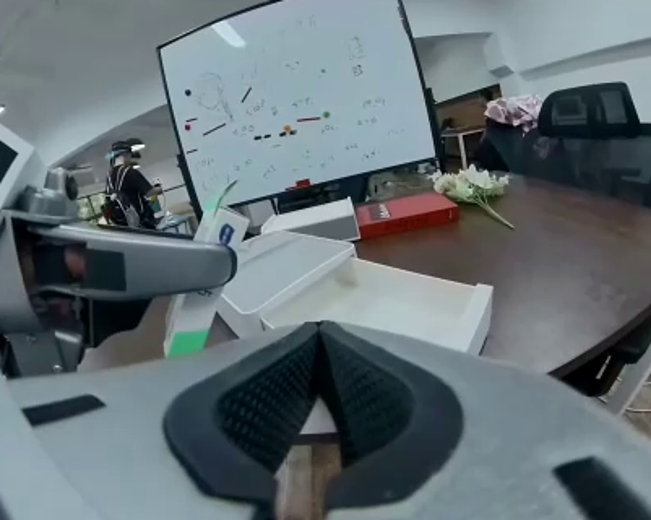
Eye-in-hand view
### What's the depth of the package located at (189,319) in this frame?
139 mm

### What's the camera's distance to the surface at (229,99)?
895 mm

### Estimate the camera's range to the surface at (112,285).
100 mm

### Taking depth into account, what's the distance between the surface at (486,320) and the package located at (189,319)?
274 mm

### Given 1500 mm, is the surface at (213,138) nearer the camera than that?
Yes

### Tell me whether the surface at (486,320) is closer to the camera than the surface at (194,163).
Yes

### Between the surface at (234,195) and the surface at (98,160), which is at greater depth?
The surface at (98,160)

